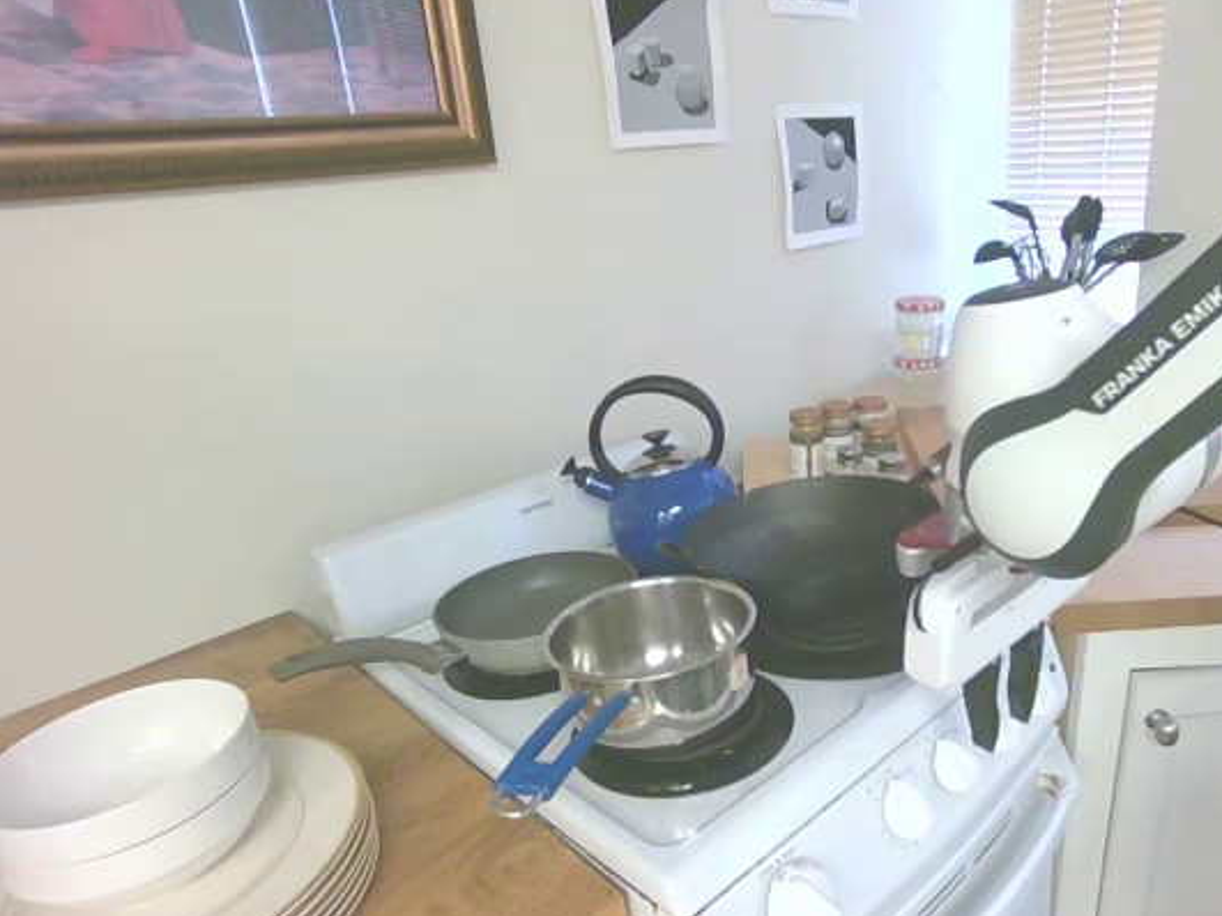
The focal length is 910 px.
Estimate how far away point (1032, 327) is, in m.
0.539
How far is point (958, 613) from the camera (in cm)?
59.0
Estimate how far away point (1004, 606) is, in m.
0.629
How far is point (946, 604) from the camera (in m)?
0.585
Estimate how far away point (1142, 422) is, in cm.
41.5
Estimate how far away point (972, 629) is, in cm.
60.8
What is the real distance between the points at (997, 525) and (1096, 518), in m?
0.051
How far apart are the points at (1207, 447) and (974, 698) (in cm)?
26.8
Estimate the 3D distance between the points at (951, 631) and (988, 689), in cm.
9.6
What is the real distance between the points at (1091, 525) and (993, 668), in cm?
23.7
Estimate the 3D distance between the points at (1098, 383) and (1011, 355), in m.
0.128
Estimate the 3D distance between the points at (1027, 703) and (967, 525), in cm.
18.9
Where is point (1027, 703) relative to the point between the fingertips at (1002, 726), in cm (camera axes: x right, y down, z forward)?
1.9, -1.9, -0.3
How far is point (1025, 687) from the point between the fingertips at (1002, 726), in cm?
3.7
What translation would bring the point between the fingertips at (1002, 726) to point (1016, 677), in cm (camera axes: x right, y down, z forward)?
1.0, -3.9, -0.3
